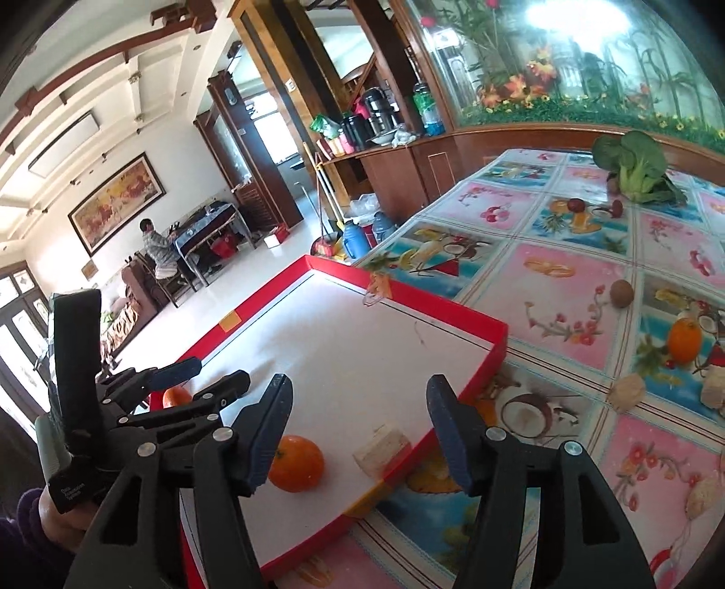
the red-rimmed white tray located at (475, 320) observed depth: 17.1 cm
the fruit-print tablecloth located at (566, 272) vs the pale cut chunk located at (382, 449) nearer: the pale cut chunk
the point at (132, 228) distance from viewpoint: 334.9 cm
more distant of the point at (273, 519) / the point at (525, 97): the point at (525, 97)
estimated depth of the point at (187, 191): 376.4 cm
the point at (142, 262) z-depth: 312.1 cm
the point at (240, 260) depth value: 335.6 cm
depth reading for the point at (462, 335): 19.0 cm
